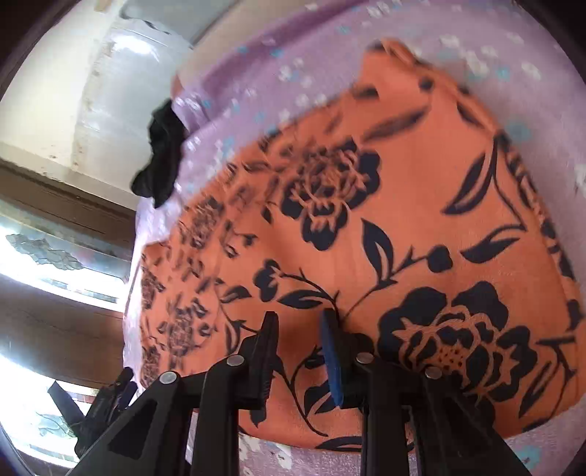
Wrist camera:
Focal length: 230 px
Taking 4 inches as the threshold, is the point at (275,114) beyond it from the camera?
yes
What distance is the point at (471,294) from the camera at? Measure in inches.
Its depth is about 2.8 inches.
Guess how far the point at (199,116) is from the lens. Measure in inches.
Roughly 17.8 inches.
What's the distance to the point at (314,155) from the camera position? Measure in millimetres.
150 millimetres from the camera.
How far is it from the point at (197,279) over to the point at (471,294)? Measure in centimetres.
Approximately 22.3 centimetres.
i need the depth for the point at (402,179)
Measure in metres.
Estimated at 0.102 metres.
